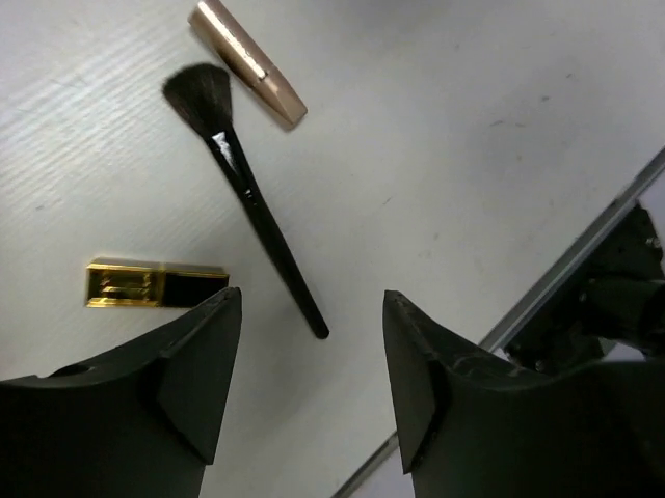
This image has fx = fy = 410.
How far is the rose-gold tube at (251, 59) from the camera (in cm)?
23.4
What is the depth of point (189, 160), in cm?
24.1
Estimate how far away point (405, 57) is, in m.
0.282
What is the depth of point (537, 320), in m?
0.364
